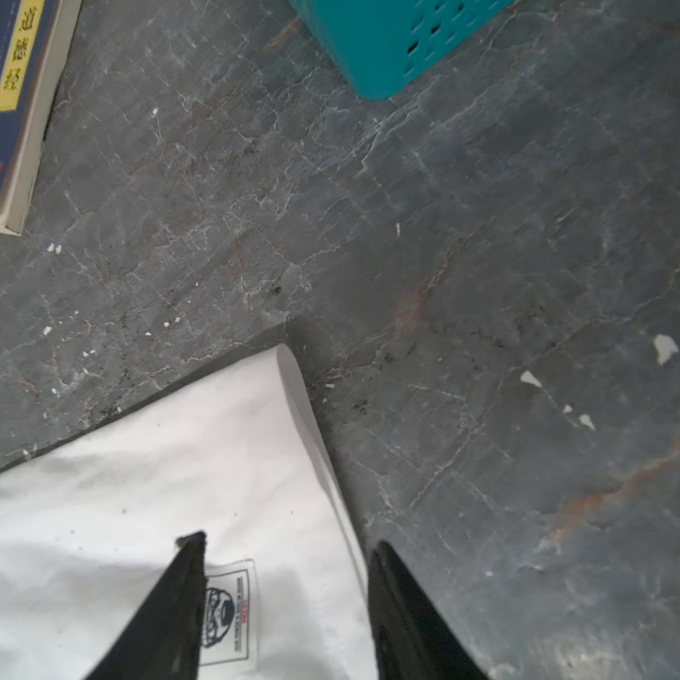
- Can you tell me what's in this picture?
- A gripper is over a folded white cloth on a grey marbled surface, with part of a book and a teal plastic container with holes at the edges.
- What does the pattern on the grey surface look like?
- It has a marble-like pattern with thin pale veins and a few rusty brown streaks.
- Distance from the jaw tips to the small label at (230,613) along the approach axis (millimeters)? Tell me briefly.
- Approx. 49 mm.
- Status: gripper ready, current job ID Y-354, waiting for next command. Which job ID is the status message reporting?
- Y-354
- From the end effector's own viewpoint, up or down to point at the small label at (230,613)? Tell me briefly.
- Go down.
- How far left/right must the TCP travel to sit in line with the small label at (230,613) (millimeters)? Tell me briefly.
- 27 mm to the left, roughly.
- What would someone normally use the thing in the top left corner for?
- Reading
